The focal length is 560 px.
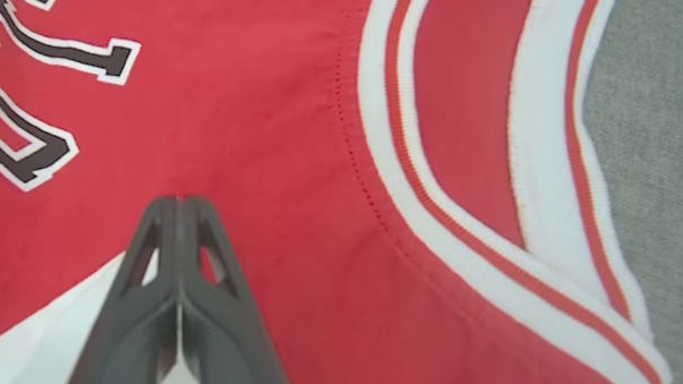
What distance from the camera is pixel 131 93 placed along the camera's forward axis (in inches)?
5.50

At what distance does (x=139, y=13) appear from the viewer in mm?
146

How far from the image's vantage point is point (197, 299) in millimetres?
79

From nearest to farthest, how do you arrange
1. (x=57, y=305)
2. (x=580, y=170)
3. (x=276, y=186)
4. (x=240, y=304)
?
(x=240, y=304) → (x=57, y=305) → (x=276, y=186) → (x=580, y=170)

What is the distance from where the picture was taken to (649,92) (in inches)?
7.08

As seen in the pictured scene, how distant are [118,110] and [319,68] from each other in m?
0.06

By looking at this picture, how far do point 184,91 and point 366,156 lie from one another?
2.00 inches

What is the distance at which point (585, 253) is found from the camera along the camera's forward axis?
0.15 metres

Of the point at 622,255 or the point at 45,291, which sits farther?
the point at 622,255

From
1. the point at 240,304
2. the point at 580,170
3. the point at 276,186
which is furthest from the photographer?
the point at 580,170

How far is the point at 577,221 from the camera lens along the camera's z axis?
0.16 m

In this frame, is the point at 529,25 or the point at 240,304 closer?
the point at 240,304

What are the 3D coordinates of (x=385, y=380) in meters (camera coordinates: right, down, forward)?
(0.009, 0.041, 0.131)

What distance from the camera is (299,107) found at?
0.496 feet

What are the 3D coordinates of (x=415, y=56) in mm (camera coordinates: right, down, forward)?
(20, -39, 167)

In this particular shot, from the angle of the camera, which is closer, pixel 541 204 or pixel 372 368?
pixel 372 368

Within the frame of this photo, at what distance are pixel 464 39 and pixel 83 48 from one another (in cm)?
11.1

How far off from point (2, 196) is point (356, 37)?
0.10 metres

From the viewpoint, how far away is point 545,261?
0.15 meters

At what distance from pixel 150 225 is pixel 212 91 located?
0.204 ft

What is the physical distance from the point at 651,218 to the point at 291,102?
0.313 ft

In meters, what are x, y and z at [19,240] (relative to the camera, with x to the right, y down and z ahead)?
(-0.077, 0.013, 0.122)

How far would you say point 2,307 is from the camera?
0.12 m
